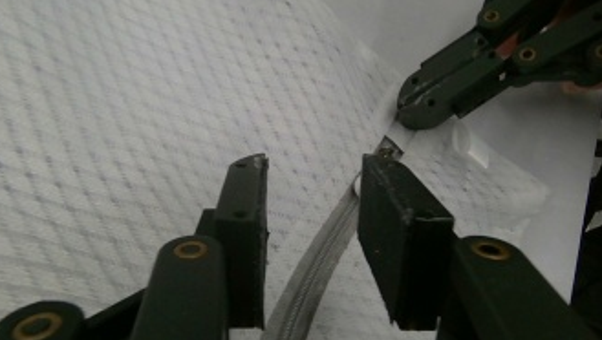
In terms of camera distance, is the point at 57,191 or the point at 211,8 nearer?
the point at 57,191

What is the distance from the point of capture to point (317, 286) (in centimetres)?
13.3

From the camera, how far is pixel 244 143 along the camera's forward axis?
0.461 feet

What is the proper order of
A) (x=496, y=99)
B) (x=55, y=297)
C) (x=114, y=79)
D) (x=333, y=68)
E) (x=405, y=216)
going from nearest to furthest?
1. (x=405, y=216)
2. (x=55, y=297)
3. (x=114, y=79)
4. (x=333, y=68)
5. (x=496, y=99)

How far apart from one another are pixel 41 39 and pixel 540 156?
231 mm

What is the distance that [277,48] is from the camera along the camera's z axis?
0.163 metres

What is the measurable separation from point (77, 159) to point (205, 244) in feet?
0.223

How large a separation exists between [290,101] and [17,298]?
0.358ft

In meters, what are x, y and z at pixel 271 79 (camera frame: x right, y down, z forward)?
(-0.012, -0.035, 0.156)

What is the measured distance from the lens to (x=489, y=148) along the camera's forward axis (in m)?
0.179

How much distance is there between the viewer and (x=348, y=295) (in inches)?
5.36

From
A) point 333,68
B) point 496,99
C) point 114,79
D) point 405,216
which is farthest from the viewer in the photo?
point 496,99

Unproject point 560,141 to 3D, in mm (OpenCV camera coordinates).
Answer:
(142, -15, 227)

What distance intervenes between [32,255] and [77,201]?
0.060 ft

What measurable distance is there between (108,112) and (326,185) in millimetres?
79

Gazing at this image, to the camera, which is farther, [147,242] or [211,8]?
[211,8]

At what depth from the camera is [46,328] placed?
0.173 feet

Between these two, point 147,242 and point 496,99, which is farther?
point 496,99

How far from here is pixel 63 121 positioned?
0.381 ft

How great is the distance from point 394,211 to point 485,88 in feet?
0.324

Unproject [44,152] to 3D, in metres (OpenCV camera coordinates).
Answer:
(-0.075, -0.005, 0.111)

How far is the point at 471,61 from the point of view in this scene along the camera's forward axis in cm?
15.5

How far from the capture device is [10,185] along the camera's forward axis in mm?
104
